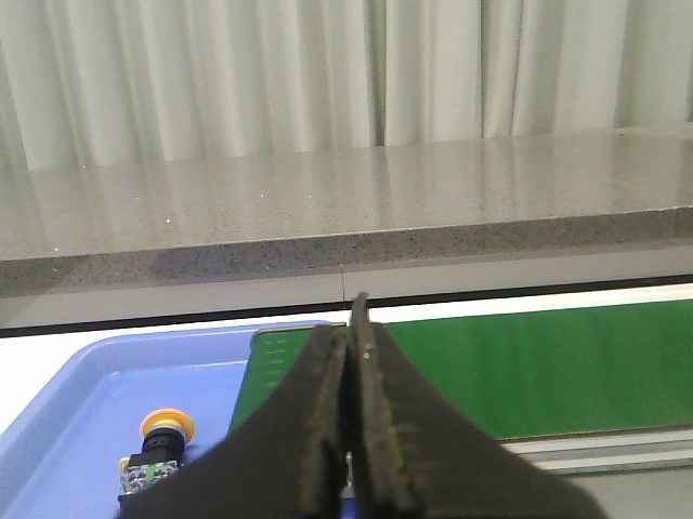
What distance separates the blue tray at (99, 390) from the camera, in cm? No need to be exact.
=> About 50 centimetres from the camera.
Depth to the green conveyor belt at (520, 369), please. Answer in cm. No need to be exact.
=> 36 centimetres from the camera.
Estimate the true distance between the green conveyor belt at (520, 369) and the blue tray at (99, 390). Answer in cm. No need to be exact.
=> The distance is about 38 centimetres.
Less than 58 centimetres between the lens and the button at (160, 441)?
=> yes
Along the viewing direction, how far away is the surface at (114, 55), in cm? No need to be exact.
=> It's about 110 centimetres away.
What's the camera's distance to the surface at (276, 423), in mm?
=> 77 millimetres.
